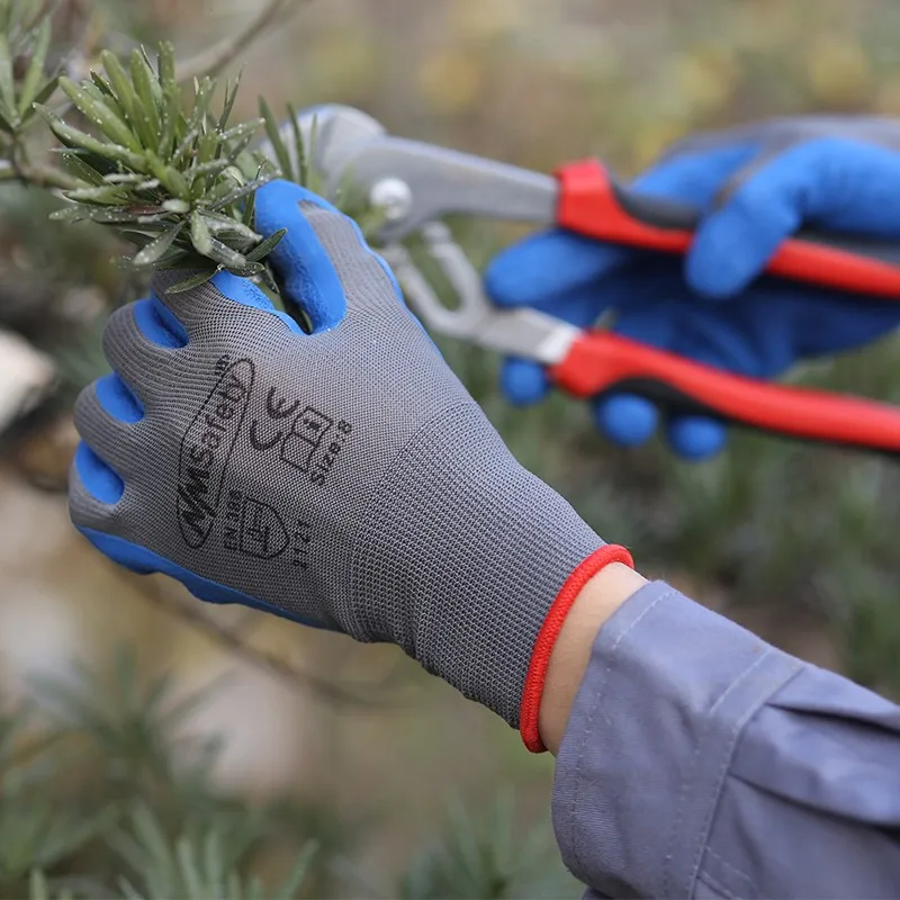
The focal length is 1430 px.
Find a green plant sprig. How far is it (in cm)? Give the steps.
Location: (165, 169)
Edges: (64, 77), (271, 288)
Apparent size = √((271 − 64)² + (288 − 77)²) = 296 px
Real size ≈ 8.9 cm
Depth = focal length × real size / apparent size = 1430 × 8.9 / 296 = 43.0 cm
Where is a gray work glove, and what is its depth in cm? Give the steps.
Location: (323, 465)
Edges: (116, 316), (557, 627)
Apparent size = √((557 − 116)² + (627 − 316)²) = 540 px
Real size ≈ 17.6 cm
Depth = focal length × real size / apparent size = 1430 × 17.6 / 540 = 46.6 cm
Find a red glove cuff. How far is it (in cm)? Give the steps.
Location: (552, 636)
Edges: (519, 730), (604, 546)
Apparent size = √((604 − 519)² + (730 − 546)²) = 203 px
Real size ≈ 6.4 cm
Depth = focal length × real size / apparent size = 1430 × 6.4 / 203 = 45.1 cm
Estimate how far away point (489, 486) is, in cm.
46.3
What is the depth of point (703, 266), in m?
0.656
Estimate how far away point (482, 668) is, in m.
0.458
